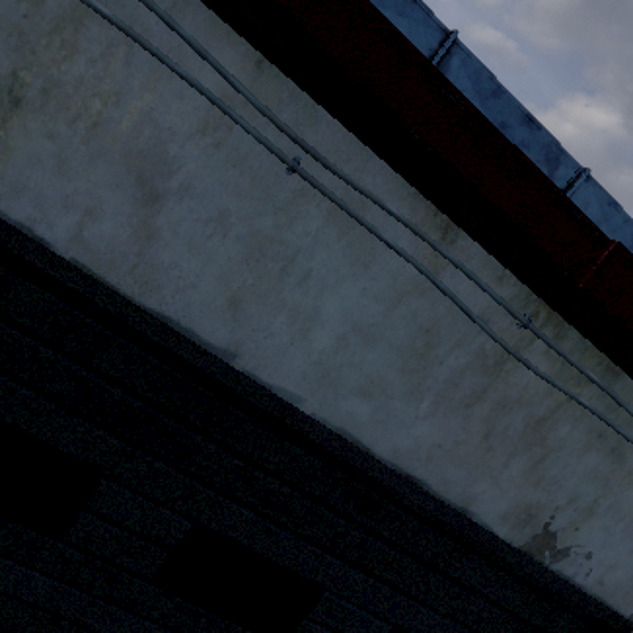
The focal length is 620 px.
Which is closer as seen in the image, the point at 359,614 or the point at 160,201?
the point at 160,201

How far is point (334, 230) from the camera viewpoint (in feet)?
6.56

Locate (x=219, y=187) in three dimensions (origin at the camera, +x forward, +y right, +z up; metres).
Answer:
(1.90, -0.29, 0.37)

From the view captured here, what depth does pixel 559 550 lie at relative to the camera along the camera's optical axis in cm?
254

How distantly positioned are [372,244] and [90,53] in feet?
3.13

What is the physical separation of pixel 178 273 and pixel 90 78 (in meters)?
0.57

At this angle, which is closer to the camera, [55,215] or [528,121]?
[55,215]

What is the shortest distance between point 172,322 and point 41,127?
2.11 ft

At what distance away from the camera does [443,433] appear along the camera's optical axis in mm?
2274

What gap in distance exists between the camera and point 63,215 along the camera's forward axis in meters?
1.83

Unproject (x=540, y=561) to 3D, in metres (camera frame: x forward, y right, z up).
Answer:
(2.54, 0.94, -1.04)

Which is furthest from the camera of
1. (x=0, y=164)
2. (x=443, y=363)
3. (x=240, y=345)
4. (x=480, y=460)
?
(x=480, y=460)

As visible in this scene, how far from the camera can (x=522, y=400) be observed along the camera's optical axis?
90.5 inches

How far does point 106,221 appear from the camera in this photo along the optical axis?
1.86 m

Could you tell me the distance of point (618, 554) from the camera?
2.61m

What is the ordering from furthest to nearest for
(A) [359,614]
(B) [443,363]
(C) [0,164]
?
(A) [359,614] > (B) [443,363] > (C) [0,164]

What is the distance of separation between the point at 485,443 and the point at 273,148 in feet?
4.26

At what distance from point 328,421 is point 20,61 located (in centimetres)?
140

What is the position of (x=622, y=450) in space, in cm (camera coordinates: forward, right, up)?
(245, 120, -54)

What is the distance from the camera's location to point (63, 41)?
1726 millimetres

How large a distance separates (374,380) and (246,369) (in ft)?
1.48

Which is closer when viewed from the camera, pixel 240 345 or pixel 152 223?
pixel 152 223

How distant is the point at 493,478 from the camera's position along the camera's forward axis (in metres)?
2.37
